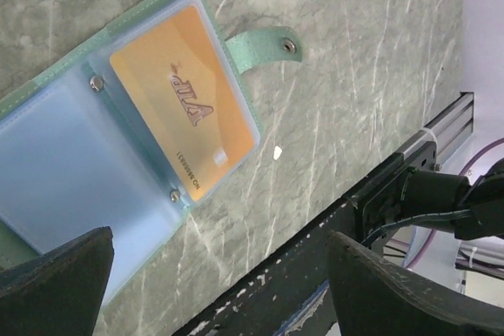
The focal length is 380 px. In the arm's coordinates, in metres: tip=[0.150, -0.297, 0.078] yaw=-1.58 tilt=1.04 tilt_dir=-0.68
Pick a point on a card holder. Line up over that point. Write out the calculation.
Card holder: at (39, 178)
Spot straight below the gripper: (139, 215)
Error right in the image ≈ -0.045 m
Error up in the image ≈ 0.022 m
Image right, in the arm's axes = (cos(yaw), sin(yaw)) = (cos(-1.58), sin(-1.58)) = (-0.009, -1.000)
Image up, in the arm's axes = (-sin(yaw), cos(yaw)) = (1.000, -0.009)
Move = error right × image right + error up × image up = -0.045 × (-0.009, -1.000) + 0.022 × (1.000, -0.009) = (0.022, 0.045) m
Goal = tip + move = (0.150, -0.297) + (0.022, 0.045) = (0.172, -0.252) m
Length of the move = √(0.022² + 0.045²) = 0.050 m
Lined up to begin with (within 0.02 m)? 0.050 ≥ 0.02, so no
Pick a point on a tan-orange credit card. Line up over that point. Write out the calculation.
Tan-orange credit card: at (183, 99)
Spot straight below the gripper: (139, 215)
Error right in the image ≈ 0.021 m
Error up in the image ≈ 0.057 m
Image right, in the arm's axes = (cos(yaw), sin(yaw)) = (cos(-1.58), sin(-1.58)) = (-0.009, -1.000)
Image up, in the arm's axes = (-sin(yaw), cos(yaw)) = (1.000, -0.009)
Move = error right × image right + error up × image up = 0.021 × (-0.009, -1.000) + 0.057 × (1.000, -0.009) = (0.057, -0.022) m
Goal = tip + move = (0.150, -0.297) + (0.057, -0.022) = (0.207, -0.319) m
Length of the move = √(0.057² + (-0.022)²) = 0.061 m
Lined up to begin with (within 0.02 m)? 0.061 ≥ 0.02, so no
